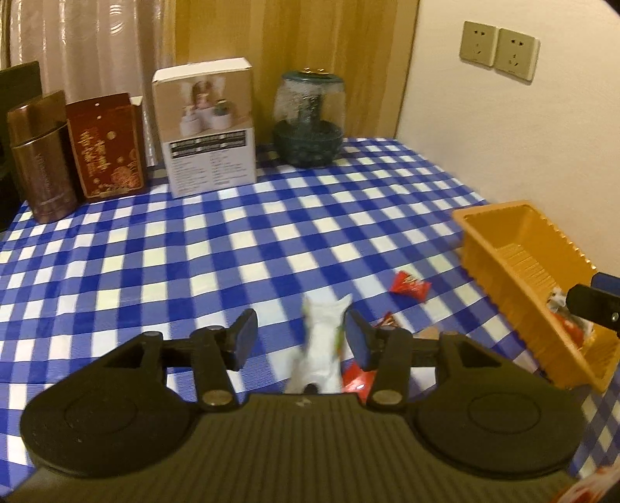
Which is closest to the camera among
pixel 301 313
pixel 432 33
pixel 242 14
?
pixel 301 313

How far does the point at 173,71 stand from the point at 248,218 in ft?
0.78

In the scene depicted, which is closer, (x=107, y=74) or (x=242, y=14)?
(x=242, y=14)

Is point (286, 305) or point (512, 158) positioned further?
point (512, 158)

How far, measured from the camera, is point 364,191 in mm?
447

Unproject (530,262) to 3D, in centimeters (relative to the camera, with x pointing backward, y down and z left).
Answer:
(-34.1, 2.7, -35.2)

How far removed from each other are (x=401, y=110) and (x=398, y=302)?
53.7 cm

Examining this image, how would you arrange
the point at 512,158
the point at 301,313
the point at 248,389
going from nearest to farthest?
1. the point at 248,389
2. the point at 301,313
3. the point at 512,158

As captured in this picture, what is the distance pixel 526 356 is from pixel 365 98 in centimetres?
57.1

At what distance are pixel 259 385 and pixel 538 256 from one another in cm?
43.3

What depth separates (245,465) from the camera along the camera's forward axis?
40 mm

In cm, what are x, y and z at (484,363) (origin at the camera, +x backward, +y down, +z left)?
(-7.0, 3.6, -5.6)

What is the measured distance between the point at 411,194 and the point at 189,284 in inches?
14.47

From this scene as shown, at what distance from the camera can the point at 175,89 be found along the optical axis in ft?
1.00

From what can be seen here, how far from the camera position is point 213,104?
336 millimetres

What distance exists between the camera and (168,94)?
30.5 centimetres

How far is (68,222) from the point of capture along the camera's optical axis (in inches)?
13.12

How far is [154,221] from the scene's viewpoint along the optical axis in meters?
0.35

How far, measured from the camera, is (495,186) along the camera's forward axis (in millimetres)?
446

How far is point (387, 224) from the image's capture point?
0.38 meters

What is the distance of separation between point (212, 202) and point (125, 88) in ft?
3.57

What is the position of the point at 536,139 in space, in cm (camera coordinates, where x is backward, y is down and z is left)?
(-33.8, -17.6, -39.1)

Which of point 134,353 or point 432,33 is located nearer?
point 134,353
